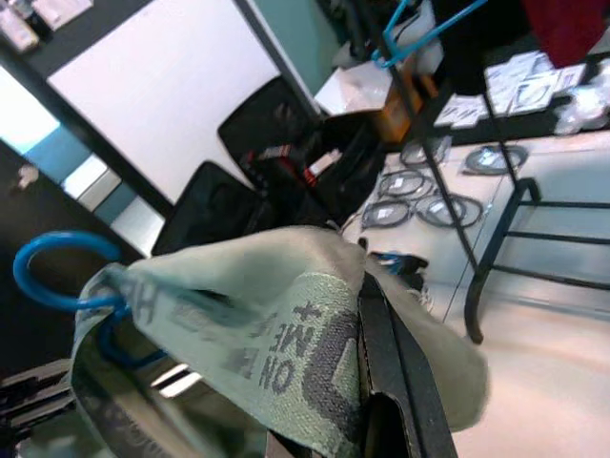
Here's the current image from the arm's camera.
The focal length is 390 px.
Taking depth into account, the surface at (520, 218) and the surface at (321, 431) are 111.2 centimetres apart.
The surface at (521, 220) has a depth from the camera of 101.7 centimetres.
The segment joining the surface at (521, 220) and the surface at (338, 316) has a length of 109.4 centimetres.
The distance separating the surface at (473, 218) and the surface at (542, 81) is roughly 55.8 centimetres.
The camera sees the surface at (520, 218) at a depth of 102.1 centimetres.
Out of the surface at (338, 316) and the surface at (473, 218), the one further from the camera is the surface at (473, 218).
